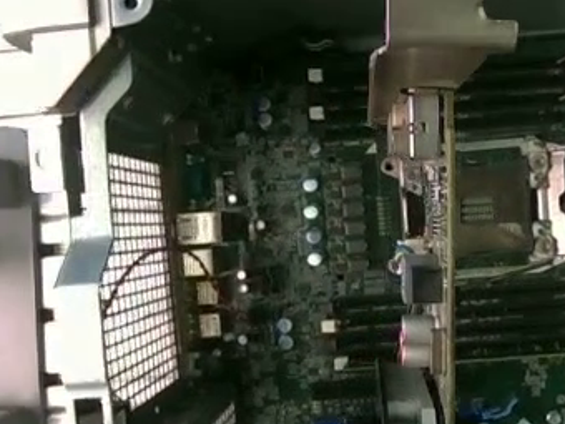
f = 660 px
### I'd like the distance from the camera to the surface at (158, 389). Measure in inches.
12.6 inches

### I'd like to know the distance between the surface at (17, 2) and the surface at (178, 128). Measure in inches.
5.0 inches

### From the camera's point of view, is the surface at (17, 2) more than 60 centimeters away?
no

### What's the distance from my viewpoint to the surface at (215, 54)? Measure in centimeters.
35.4 centimeters

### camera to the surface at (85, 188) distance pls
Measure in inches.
10.0 inches

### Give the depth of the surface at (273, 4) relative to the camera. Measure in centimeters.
26.1 centimeters

